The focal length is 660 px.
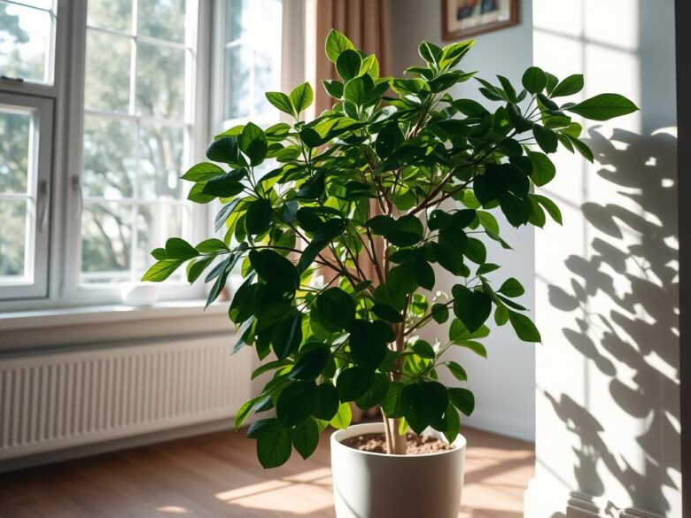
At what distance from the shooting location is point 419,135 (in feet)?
4.76

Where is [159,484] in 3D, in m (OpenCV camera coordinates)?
(-0.73, 0.88, 2.55)

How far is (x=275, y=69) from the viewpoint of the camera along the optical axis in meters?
3.37

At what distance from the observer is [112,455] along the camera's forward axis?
9.57ft

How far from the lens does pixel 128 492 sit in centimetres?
246

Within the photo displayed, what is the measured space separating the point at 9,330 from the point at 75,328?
0.91ft

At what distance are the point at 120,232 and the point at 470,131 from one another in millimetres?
2351

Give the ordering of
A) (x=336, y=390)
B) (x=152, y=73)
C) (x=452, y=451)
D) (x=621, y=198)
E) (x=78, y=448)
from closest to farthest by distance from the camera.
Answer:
(x=336, y=390)
(x=452, y=451)
(x=621, y=198)
(x=78, y=448)
(x=152, y=73)

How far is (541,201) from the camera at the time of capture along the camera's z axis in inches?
61.5

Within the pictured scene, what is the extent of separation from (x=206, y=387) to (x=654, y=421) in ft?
6.83

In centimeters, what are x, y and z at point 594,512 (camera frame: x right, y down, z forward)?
(67, 68, 180)

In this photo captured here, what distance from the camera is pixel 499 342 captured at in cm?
340

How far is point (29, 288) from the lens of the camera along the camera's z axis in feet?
9.47

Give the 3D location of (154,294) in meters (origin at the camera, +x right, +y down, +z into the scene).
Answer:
(-0.91, 0.17, 3.12)

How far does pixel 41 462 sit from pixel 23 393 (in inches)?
14.3

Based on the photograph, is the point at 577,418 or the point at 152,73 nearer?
the point at 577,418

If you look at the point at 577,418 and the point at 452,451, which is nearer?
the point at 452,451

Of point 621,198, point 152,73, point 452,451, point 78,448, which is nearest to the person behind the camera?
point 452,451

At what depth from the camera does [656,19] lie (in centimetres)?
174

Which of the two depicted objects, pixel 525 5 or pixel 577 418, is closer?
pixel 577 418

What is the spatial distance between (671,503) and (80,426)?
7.34 ft

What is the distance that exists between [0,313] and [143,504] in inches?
41.3

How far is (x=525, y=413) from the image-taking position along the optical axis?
129 inches
